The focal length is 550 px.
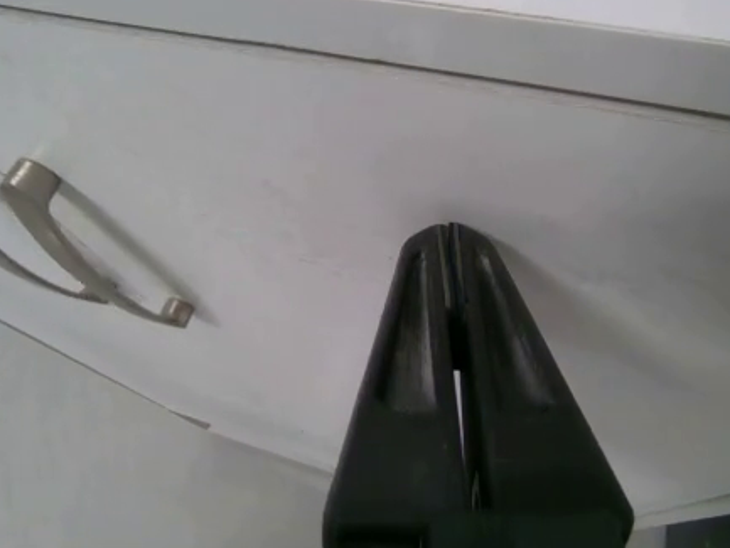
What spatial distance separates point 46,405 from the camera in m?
0.947

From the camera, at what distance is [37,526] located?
2.811 feet

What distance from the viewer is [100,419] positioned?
91.6 cm

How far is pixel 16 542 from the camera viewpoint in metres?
0.855

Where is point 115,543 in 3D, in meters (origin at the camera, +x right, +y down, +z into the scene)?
(-0.359, 0.391, 0.824)

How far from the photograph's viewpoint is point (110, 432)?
0.902m

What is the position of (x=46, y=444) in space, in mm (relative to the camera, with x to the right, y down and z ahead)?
(-506, 272, 917)

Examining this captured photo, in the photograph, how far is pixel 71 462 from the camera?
0.894 metres

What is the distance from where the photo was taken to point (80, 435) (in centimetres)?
91.2

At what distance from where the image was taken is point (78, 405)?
93.5 cm
